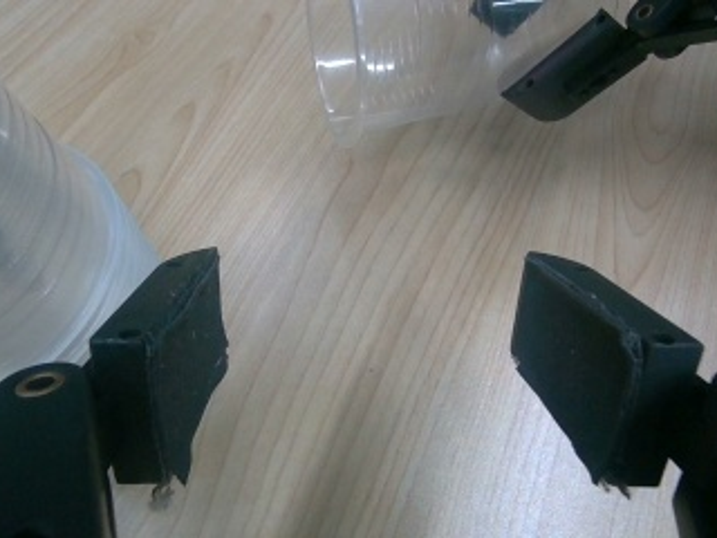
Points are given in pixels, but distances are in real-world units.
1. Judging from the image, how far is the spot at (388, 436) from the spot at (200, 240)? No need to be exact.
Around 114 millimeters
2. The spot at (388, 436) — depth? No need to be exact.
Around 173 millimeters
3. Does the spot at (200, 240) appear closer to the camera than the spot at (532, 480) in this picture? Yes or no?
No
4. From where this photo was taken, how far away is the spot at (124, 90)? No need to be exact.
Around 258 millimeters
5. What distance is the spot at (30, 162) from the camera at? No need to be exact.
Around 82 millimeters
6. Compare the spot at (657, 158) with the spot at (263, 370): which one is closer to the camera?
The spot at (263, 370)
